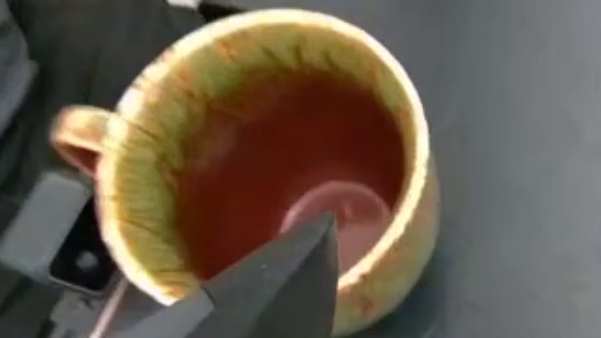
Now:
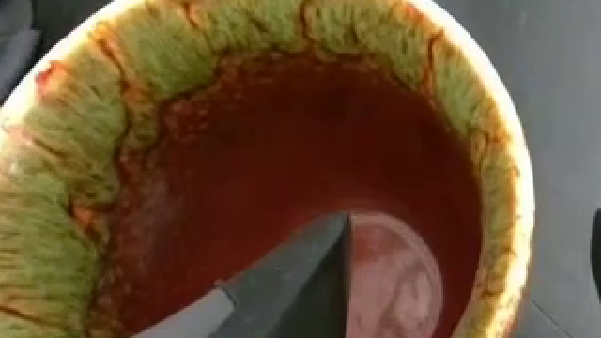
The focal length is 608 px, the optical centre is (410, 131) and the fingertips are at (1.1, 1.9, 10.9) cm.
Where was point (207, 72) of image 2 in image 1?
[237, 85]
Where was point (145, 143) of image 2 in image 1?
[198, 130]
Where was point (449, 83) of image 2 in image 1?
[385, 88]
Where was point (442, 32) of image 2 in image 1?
[379, 58]
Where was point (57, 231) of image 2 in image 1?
[154, 183]
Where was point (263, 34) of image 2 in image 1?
[273, 61]
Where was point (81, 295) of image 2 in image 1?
[167, 220]
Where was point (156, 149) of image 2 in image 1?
[205, 133]
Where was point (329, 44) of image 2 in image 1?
[313, 65]
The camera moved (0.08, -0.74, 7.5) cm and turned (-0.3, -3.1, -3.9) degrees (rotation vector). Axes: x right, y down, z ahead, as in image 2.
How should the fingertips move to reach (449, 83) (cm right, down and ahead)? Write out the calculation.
Match in image 1: (385, 88)
Lens distortion: too large to triangulate
Depth by eye: about 11.0 cm
Right of the camera = (x - centre x) * depth / focal length = (449 - 410) * 11.0 / 608 = 0.7 cm
Down from the camera = (y - centre y) * depth / focal length = (83 - 131) * 11.0 / 608 = -0.9 cm
Offset = (right, down, depth) - fingertips = (0.7, -0.9, 11.0) - (1.1, 1.9, 10.9) = (-0.4, -2.8, 0.1) cm
Between the fingers? no
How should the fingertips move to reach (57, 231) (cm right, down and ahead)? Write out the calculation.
Match in image 1: (154, 183)
Lens distortion: small
Without the rotation = (154, 183) rotated by (0.3, 3.1, 3.9) degrees = (189, 163)
Parallax in x = 189 - 57 = 132 px
Pixels from centre = 189 - 410 = -221 px
Depth = (focal length * move right - pixels from centre * move ahead) / parallax = (608 * 0.08 - (-221) * 7.5) / 132 = (48.64 - (-1657.5)) / 132 = 1706.14 / 132 = 12.9 cm
Right of the camera = (x - centre x) * depth / focal length = (57 - 410) * 12.9 / 608 = -7.5 cm
Down from the camera = (y - centre y) * depth / focal length = (231 - 131) * 12.9 / 608 = 2.1 cm
Offset = (right, down, depth) - fingertips = (-7.5, 2.1, 12.9) - (1.1, 1.9, 10.9) = (-8.6, 0.2, 2.0) cm
Between the fingers? no
